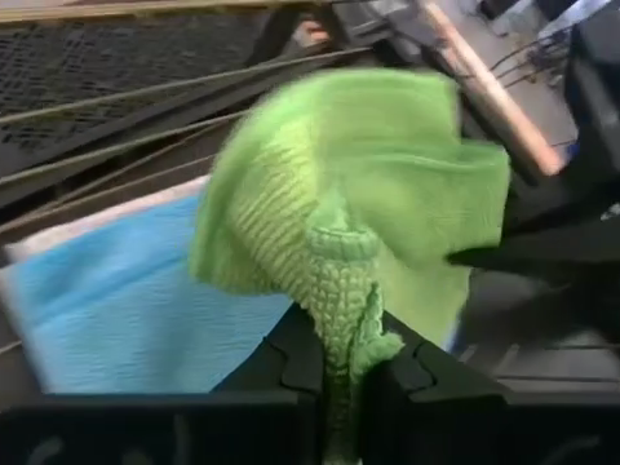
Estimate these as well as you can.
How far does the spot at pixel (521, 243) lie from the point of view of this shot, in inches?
Somewhere near 7.4 in.
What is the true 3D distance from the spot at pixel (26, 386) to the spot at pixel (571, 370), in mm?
Approximately 402 mm.
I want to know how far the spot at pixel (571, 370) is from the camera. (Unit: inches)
It's 14.4 in away.
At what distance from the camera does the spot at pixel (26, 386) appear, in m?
It's roughly 0.172 m from the lens.
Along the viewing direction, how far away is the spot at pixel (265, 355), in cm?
Roughly 6.8 cm from the viewpoint.
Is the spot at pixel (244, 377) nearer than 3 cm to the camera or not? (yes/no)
no
